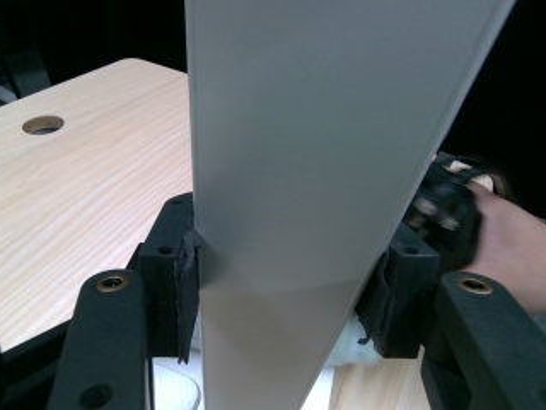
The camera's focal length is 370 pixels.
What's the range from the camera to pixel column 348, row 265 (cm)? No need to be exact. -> 9 cm.
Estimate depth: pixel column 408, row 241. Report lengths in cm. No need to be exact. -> 9 cm.
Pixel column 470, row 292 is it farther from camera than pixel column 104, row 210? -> No.
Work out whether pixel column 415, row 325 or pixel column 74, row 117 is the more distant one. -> Pixel column 74, row 117.
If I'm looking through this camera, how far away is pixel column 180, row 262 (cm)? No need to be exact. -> 8 cm.
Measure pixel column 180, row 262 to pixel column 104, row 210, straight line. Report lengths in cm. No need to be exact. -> 30 cm.
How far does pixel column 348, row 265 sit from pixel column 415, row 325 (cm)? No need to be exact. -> 2 cm.
